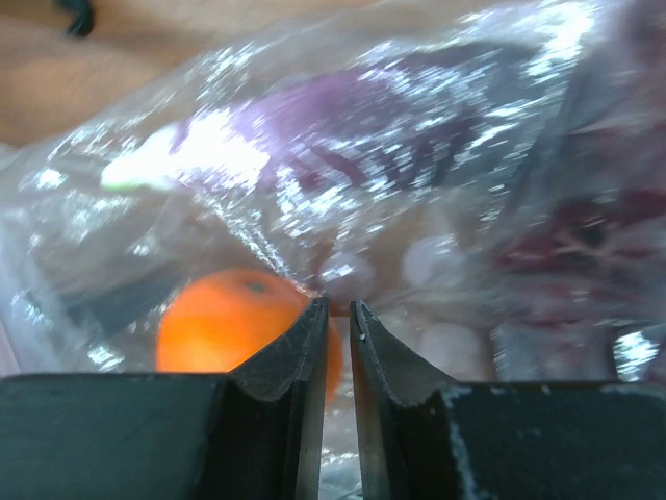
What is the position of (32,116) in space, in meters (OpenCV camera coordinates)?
(-0.151, -0.069, 0.198)

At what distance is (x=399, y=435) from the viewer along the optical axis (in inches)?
2.06

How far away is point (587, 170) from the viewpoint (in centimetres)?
15.5

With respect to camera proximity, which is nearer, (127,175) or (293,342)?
(293,342)

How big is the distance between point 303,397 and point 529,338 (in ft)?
0.45

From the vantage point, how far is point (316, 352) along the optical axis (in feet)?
0.33

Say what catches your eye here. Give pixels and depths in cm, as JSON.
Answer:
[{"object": "orange fruit", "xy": [234, 318], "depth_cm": 14.4}]

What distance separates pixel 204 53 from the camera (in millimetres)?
171

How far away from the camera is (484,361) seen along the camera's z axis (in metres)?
0.18

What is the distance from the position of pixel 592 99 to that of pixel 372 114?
8.1 cm

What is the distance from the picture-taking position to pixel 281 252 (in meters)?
0.18

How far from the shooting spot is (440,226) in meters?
0.17

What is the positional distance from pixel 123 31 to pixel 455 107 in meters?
0.14

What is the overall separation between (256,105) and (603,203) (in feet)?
0.47

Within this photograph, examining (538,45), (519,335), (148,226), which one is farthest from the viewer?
(148,226)

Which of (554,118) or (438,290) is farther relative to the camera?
(438,290)

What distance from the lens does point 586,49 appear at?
0.14 meters

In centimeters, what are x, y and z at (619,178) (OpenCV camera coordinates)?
(10.6, -3.0, 15.4)
